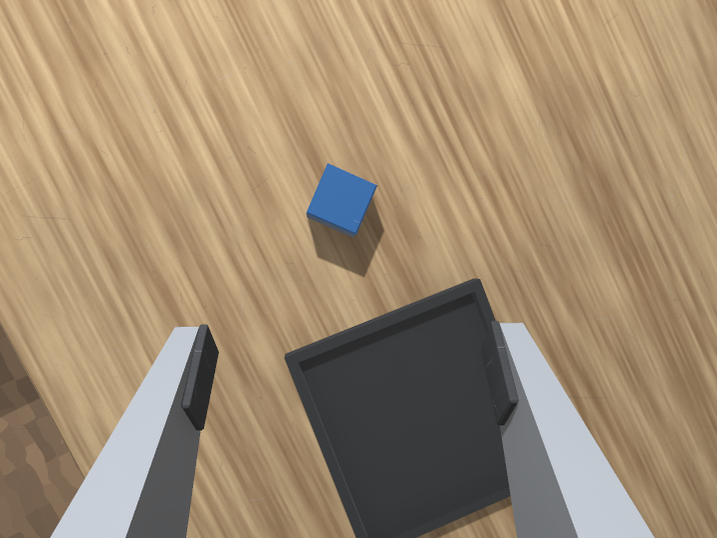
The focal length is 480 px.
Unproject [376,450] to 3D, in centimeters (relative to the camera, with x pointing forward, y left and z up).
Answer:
(25.8, -1.0, -9.8)

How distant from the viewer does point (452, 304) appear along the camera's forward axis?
0.260 meters

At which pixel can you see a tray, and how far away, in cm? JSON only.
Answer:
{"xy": [407, 414], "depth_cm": 25.9}

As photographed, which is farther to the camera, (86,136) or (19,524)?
(19,524)

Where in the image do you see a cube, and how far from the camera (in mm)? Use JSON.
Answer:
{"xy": [341, 200], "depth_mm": 230}

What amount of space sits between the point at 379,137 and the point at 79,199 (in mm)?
159

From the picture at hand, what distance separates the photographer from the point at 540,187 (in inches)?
10.47

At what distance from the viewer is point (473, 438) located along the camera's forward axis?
26.2cm

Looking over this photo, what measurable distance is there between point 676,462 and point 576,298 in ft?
0.374

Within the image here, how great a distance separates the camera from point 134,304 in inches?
9.77

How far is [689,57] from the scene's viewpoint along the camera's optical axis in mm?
272

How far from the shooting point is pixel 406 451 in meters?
0.259

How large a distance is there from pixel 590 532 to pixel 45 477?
3.242 ft

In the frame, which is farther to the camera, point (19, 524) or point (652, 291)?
point (19, 524)

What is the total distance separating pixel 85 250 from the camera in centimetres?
24.6

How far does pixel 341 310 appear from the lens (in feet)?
0.845

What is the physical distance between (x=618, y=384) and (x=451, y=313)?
10.7 centimetres

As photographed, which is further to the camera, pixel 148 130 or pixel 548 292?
pixel 548 292

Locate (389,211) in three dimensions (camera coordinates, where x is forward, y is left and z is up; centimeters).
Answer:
(25.9, -1.7, 3.1)
